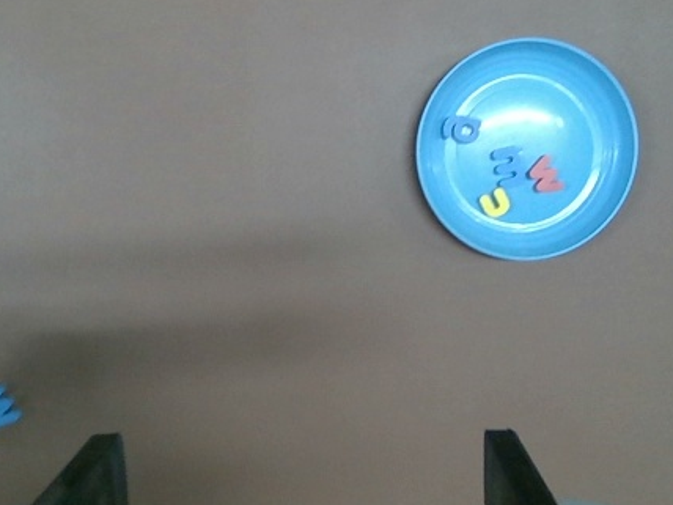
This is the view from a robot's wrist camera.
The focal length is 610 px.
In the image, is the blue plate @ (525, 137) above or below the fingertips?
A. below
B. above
B
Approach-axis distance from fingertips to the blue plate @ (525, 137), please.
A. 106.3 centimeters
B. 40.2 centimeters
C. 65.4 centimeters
B
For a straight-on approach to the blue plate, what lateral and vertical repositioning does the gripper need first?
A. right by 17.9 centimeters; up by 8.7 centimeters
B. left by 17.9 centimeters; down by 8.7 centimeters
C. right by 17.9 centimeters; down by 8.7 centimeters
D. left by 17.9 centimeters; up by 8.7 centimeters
A
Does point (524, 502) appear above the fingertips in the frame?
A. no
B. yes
A
